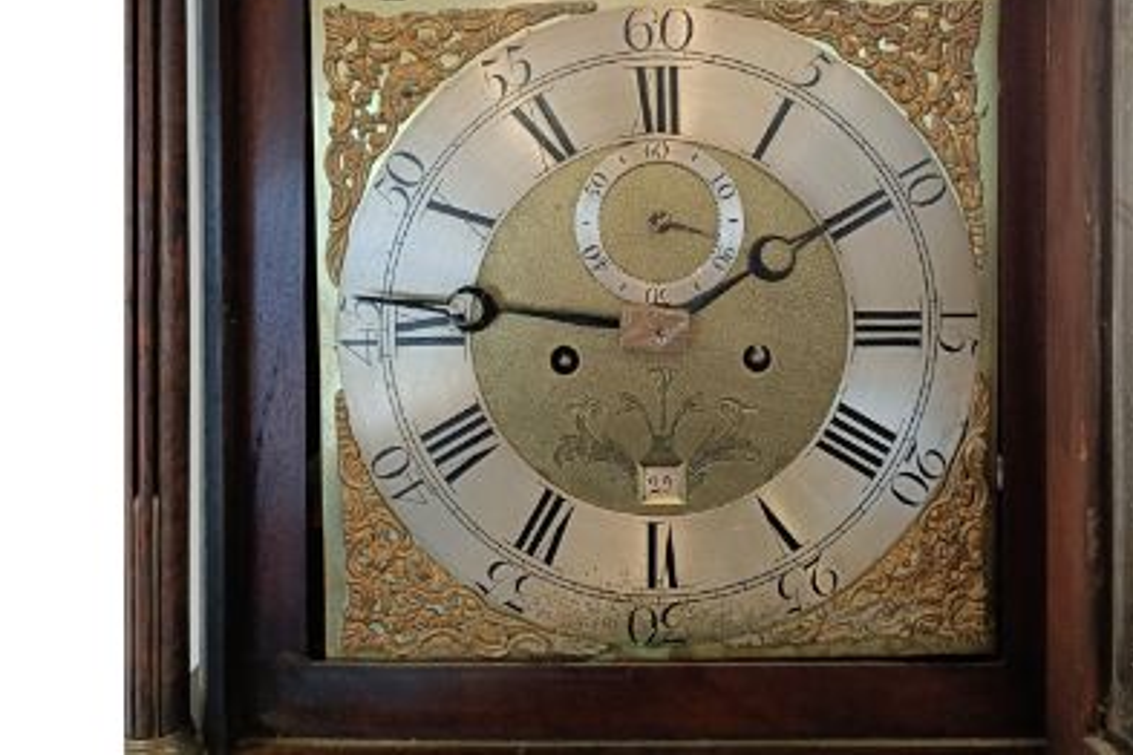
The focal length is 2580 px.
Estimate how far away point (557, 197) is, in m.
1.15
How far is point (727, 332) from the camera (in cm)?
114.9
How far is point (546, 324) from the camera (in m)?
1.15
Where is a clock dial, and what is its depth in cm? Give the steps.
Location: (676, 367)
Opposite edges: (422, 546), (895, 108)
Span in the image = √((895 − 422)² + (546 − 108)²) = 645 px
True span ≈ 28.7 cm
Depth = focal length × true span / span in the image = 2580 × 28.7 / 645 = 114.8 cm
